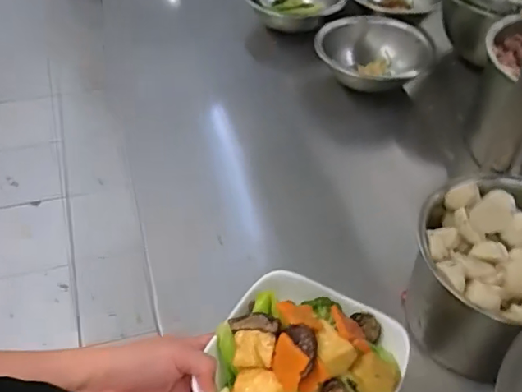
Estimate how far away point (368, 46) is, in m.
0.726
